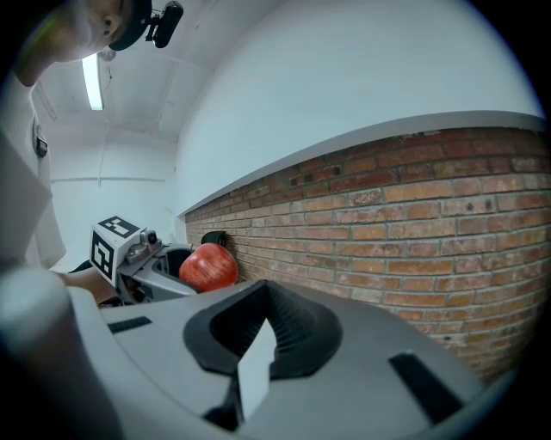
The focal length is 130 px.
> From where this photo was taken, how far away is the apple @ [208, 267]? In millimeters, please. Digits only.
131
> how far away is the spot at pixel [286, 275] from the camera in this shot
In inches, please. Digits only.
23.7
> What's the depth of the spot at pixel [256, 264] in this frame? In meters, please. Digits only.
0.747
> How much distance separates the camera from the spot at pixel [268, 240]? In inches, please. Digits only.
26.6
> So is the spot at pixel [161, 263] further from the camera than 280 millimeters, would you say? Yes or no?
no
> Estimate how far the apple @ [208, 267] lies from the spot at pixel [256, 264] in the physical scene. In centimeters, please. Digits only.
65.6
